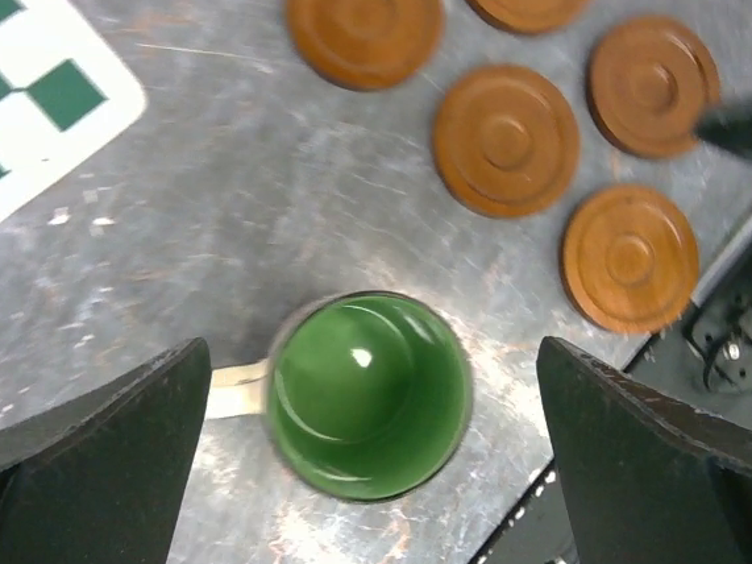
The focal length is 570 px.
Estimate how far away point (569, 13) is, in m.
0.41
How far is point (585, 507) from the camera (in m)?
0.12
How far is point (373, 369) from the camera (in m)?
0.36
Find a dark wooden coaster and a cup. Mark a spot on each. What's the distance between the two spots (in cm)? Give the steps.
Dark wooden coaster: at (365, 17), depth: about 38.7 cm
Cup: at (357, 390), depth: about 36.4 cm
Difference in the image plane: about 24.9 cm
Depth difference = 38.7 - 36.4 = 2.3 cm
Total distance = sqrt(difference in the image plane^2 + depth difference^2) = sqrt(24.9^2 + 2.3^2) = 25.0 cm
